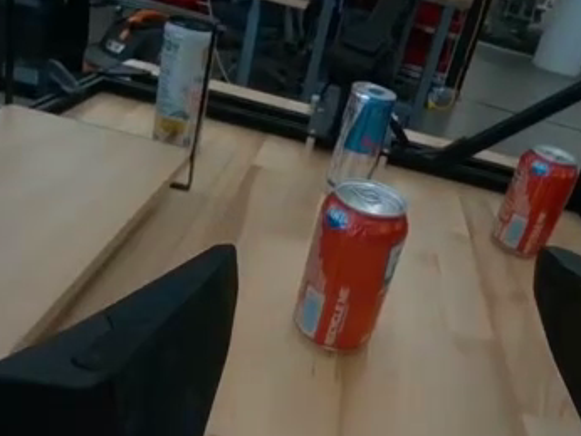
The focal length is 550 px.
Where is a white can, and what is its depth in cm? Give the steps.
Pixel: (188, 32)
Endpoints: (158, 78), (205, 85)
Size in pixels = sqrt((205 - 158)**2 + (85 - 78)**2) = 48 px
Physical size ~ 5.2 cm
Distance = focal length * physical size / size in pixels = 550 * 5.2 / 48 = 59.6 cm
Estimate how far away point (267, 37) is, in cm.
346.7
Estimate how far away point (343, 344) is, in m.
0.409
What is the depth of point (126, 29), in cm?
267.0
